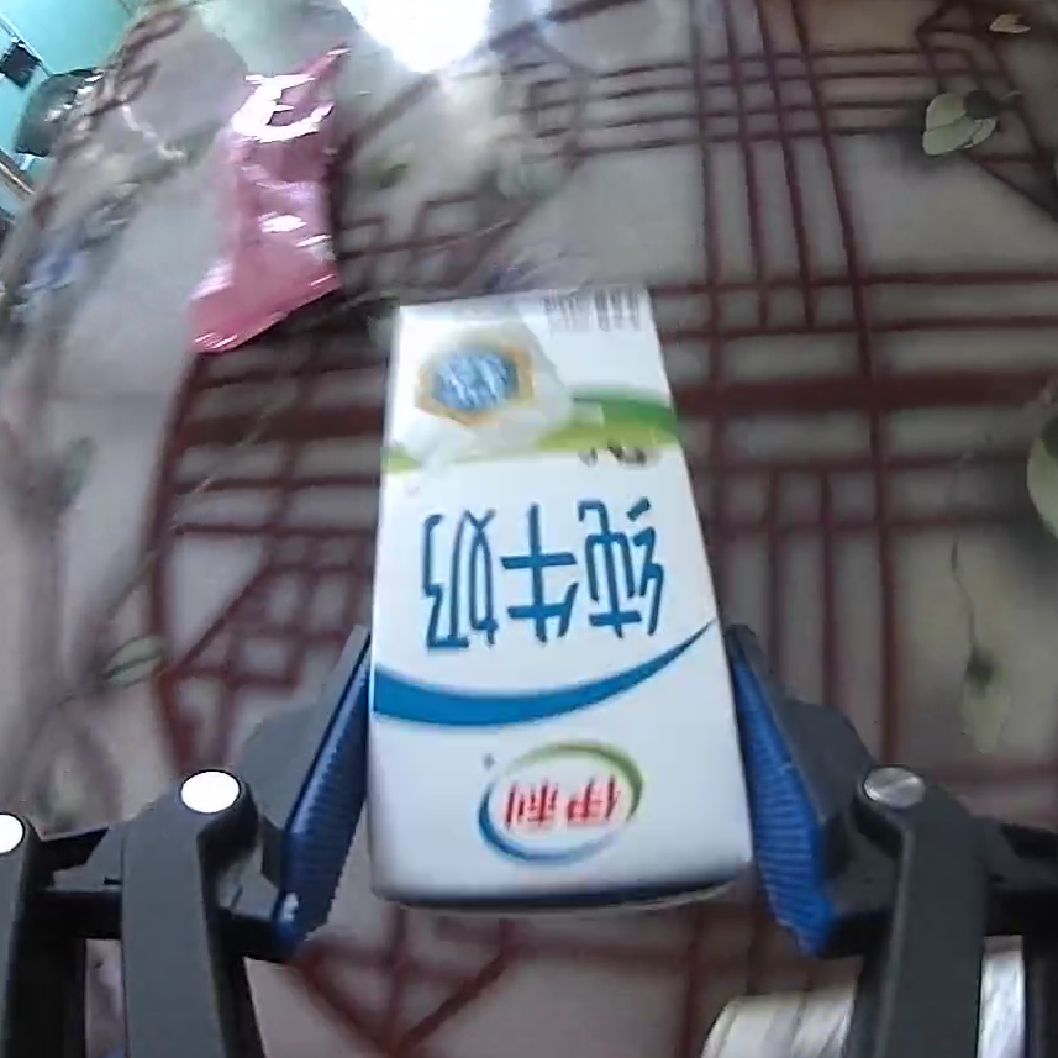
**Question:** I'm about to grab the milk carton located at <554, 721>. How wide is it? In cm, please.
**Answer:** ~5.1 centimeters

**Question:** In this image, which is closer: the pink wrapper located at <273, 264> or the milk carton located at <554, 721>?
**Answer:** the milk carton

